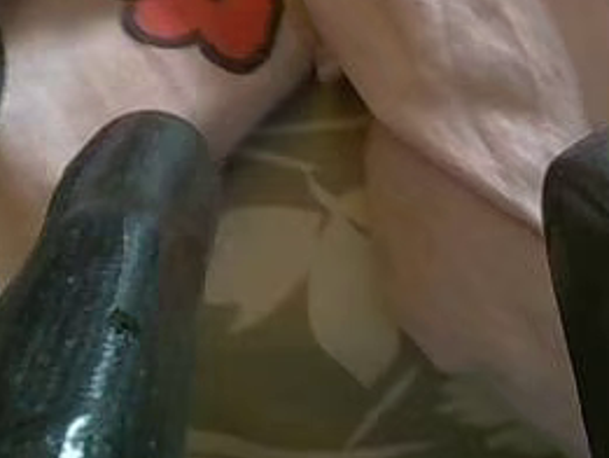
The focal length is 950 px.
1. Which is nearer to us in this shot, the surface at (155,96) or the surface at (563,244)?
That's the surface at (563,244).
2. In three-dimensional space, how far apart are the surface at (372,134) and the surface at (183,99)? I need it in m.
They're about 0.046 m apart.
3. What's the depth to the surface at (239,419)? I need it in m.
Maybe 0.277 m.
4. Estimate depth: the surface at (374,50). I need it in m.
Close to 0.210 m.
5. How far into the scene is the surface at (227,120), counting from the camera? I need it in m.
I'd estimate 0.224 m.
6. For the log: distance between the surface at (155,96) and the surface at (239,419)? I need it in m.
~0.106 m
